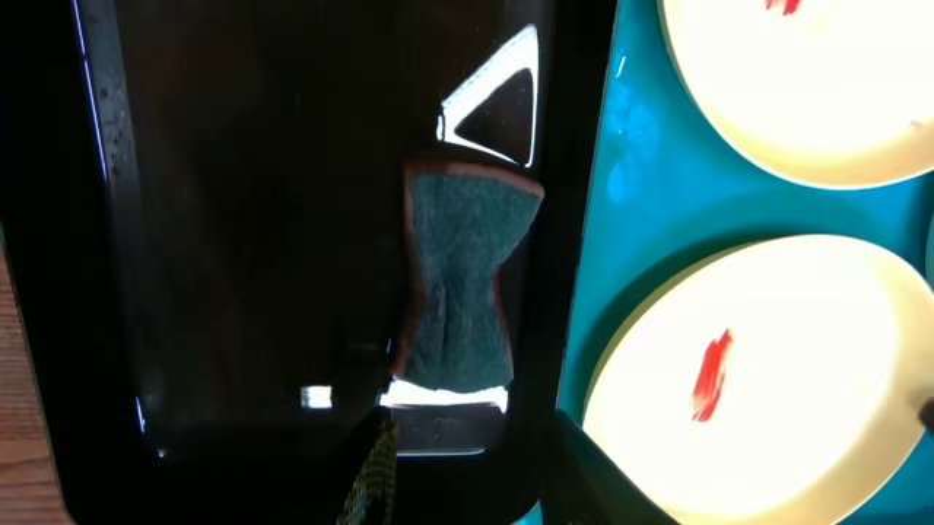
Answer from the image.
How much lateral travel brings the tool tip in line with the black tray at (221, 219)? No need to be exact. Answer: left: 10 centimetres
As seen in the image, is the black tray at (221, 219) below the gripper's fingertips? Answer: no
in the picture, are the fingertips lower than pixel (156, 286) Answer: yes
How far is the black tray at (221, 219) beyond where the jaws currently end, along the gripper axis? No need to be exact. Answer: approx. 11 centimetres
